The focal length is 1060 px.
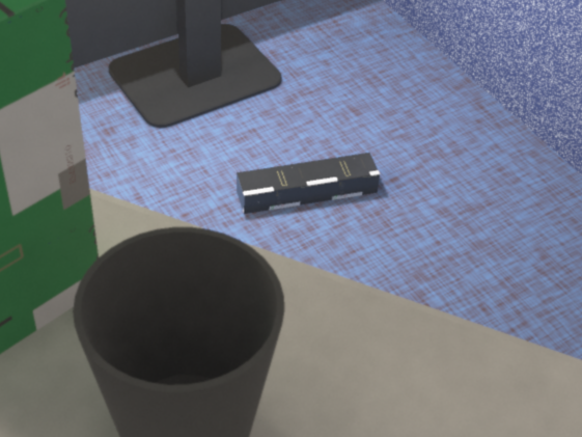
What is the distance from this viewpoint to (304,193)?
1.374 meters

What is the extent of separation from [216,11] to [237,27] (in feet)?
0.564

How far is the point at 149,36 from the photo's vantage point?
4.801 ft

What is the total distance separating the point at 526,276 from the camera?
1.319 m

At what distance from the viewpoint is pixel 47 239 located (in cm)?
47.9

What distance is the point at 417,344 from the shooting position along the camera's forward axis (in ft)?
1.696

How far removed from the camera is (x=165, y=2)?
1.439 meters

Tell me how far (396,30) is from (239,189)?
448 millimetres

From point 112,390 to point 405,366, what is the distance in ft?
0.525

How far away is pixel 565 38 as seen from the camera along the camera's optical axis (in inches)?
54.29

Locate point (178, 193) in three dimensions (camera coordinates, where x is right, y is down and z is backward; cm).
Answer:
(-14.8, -3.3, -139.4)

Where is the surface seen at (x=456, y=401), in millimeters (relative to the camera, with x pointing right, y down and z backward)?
(77, 85, -495)

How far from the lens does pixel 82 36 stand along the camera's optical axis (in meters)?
1.400

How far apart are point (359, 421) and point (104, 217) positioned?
7.11 inches

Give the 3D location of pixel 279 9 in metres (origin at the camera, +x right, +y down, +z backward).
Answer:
(-0.018, -0.333, -1.688)

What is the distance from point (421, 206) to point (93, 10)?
50.1cm

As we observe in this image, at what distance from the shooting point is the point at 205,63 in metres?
1.518
